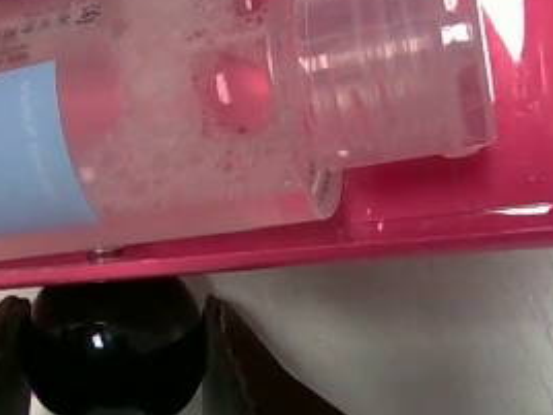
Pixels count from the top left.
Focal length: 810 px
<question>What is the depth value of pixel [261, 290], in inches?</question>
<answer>5.9</answer>
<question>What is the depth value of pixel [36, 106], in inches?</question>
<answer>4.1</answer>
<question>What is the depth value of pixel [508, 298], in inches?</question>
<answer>5.5</answer>
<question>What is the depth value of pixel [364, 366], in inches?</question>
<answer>5.7</answer>
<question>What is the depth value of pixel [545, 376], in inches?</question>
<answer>5.4</answer>
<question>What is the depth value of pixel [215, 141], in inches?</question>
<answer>4.0</answer>
